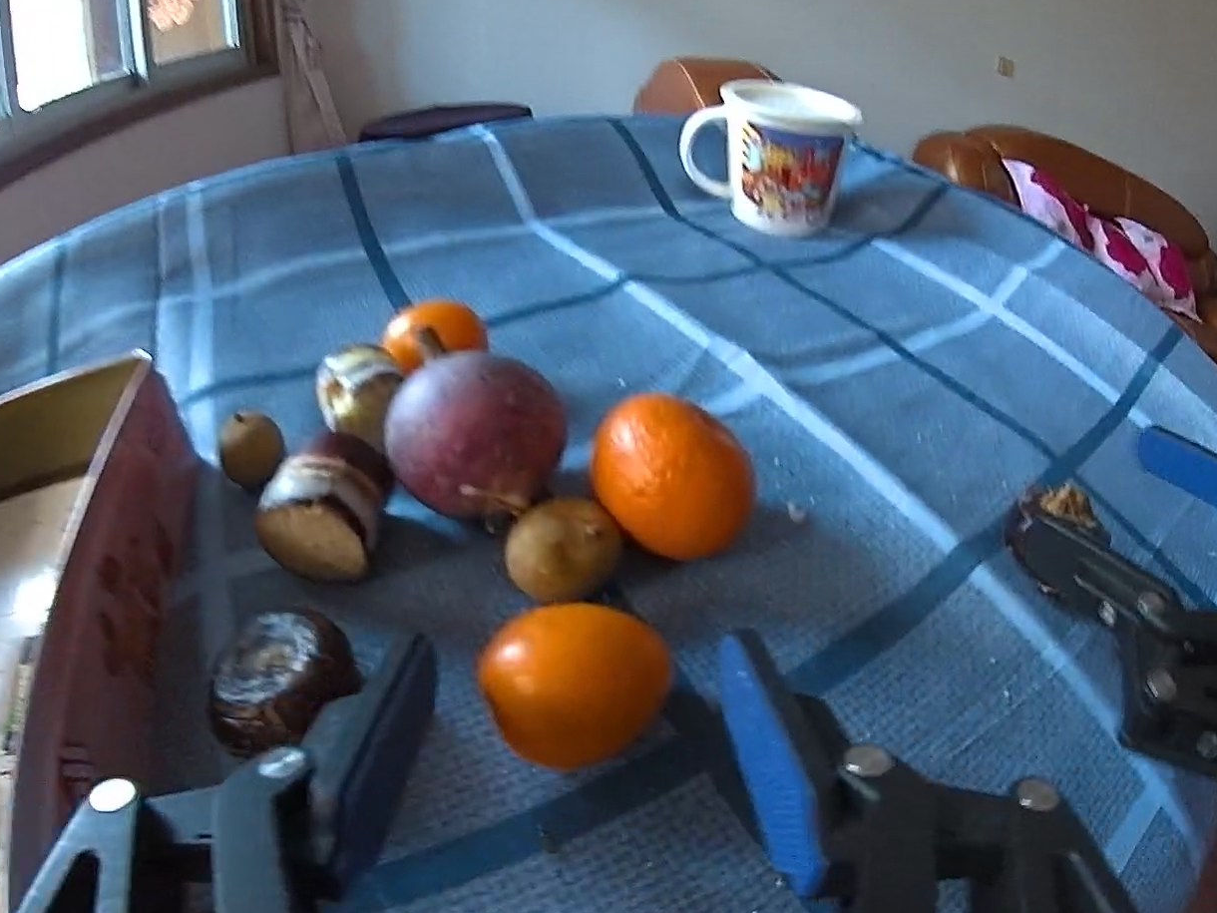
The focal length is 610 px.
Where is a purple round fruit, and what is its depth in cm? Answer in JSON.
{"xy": [476, 433], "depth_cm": 15.1}
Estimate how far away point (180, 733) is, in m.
0.12
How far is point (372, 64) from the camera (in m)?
1.89
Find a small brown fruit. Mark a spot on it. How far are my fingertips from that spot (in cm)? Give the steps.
Where the fingertips would meet: pixel (575, 646), depth ≈ 13.1 cm
Small brown fruit: pixel (563, 546), depth ≈ 14.7 cm
Forward = object depth - fingertip depth = 14.7 - 13.1 = 1.6 cm
Right of the fingertips ≈ -0.3 cm
Down from the fingertips ≈ -2.1 cm
Total distance = √(forward² + right² + down²) = √(1.6² + (-0.3)² + (-2.1)²) = 2.7 cm
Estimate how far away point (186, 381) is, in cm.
22.8
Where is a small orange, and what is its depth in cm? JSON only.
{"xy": [576, 683], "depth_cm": 10.9}
